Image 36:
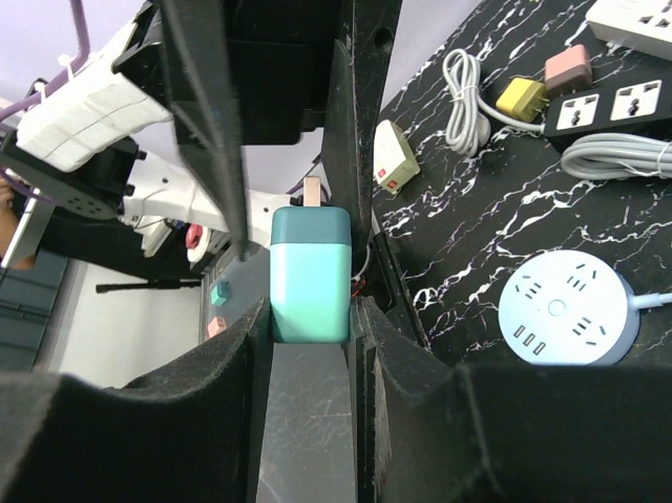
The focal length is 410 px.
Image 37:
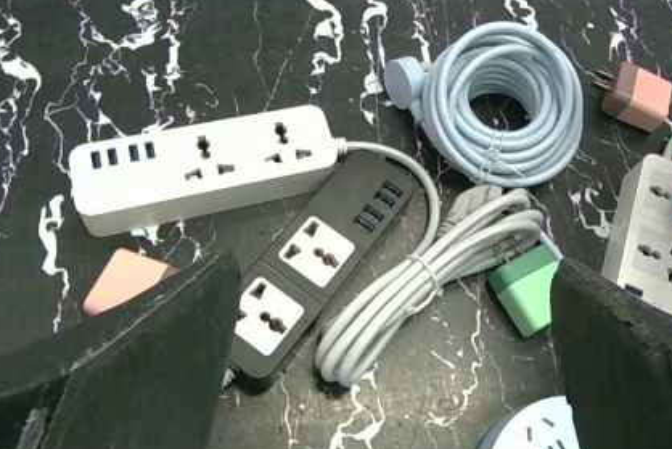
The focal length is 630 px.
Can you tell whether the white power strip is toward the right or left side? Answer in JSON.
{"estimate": "left"}
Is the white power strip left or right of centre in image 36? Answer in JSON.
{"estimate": "right"}
